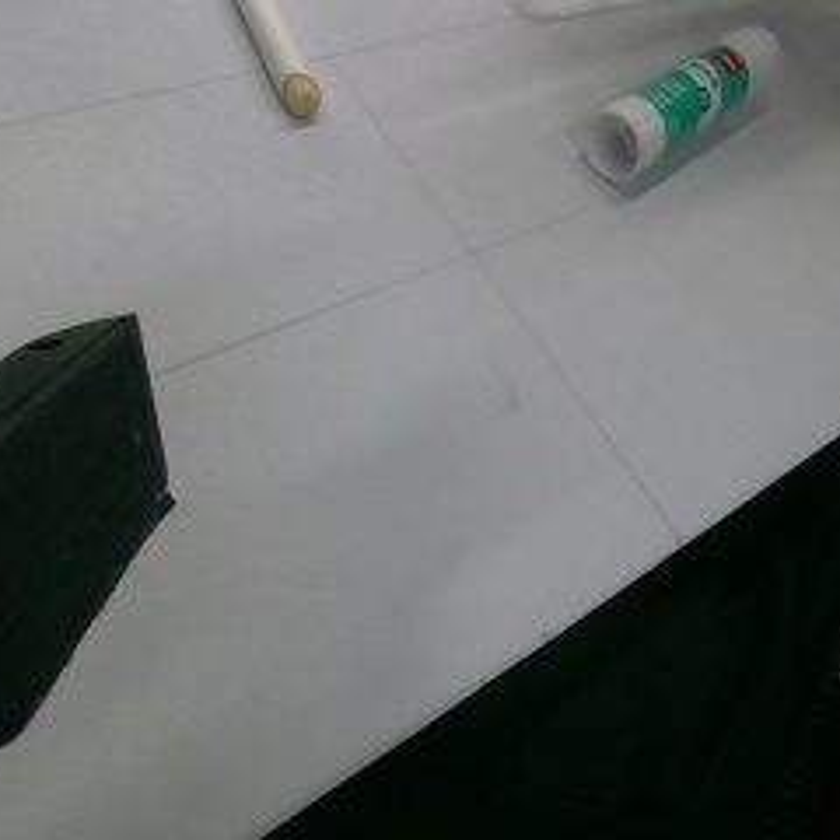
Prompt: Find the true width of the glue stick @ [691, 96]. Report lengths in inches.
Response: 0.9 in

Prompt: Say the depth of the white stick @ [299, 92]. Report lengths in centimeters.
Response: 23.7 cm

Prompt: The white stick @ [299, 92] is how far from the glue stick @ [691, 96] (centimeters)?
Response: 13.4 cm

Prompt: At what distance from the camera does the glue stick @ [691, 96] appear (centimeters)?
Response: 26.4 cm

